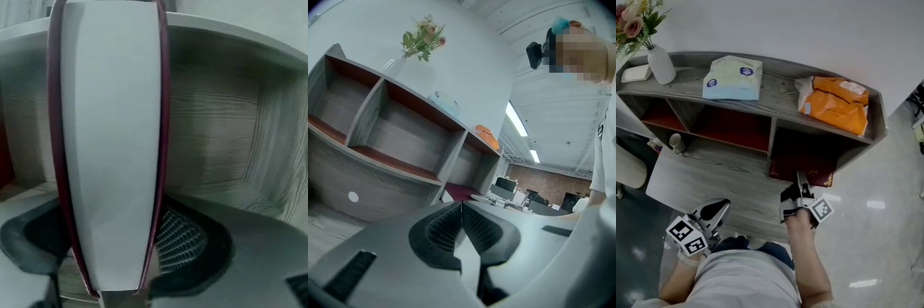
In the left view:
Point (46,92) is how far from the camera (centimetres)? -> It's about 19 centimetres away.
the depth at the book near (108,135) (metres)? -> About 0.06 metres from the camera.
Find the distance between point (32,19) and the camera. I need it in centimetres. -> I'd say 134 centimetres.
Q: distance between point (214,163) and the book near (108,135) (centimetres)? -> I'd say 31 centimetres.
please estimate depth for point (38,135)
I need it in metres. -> The depth is 0.22 metres.
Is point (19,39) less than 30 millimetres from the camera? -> No
